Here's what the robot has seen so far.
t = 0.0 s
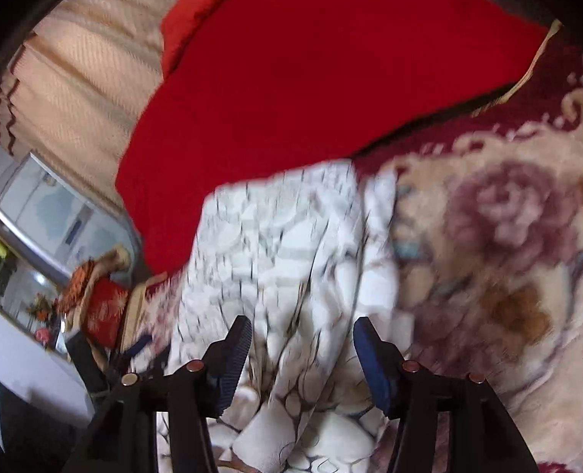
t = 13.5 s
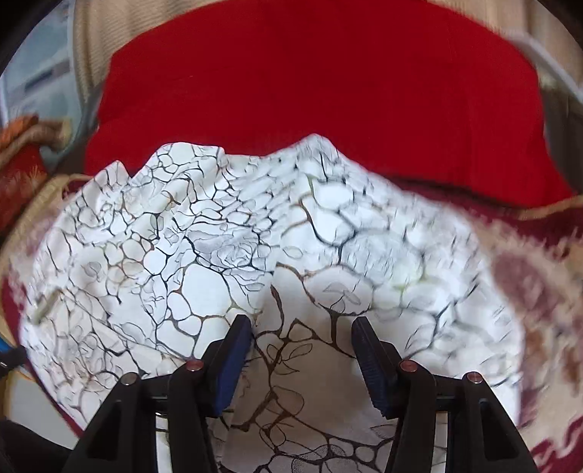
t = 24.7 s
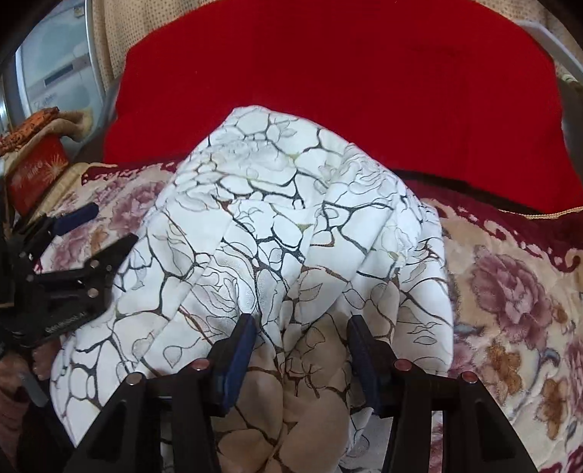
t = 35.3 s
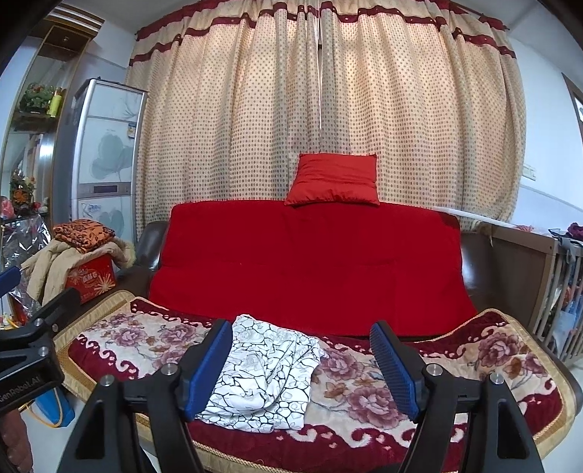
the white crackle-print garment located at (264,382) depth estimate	0.393 m
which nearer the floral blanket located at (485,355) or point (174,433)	point (174,433)
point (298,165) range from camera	1.229 m
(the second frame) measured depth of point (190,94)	0.442 m
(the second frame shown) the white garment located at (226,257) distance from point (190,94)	0.492 m
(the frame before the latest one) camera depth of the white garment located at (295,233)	0.141 m
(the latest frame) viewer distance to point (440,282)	0.767 m
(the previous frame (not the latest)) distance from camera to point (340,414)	0.075 m
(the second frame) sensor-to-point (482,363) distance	0.081 m
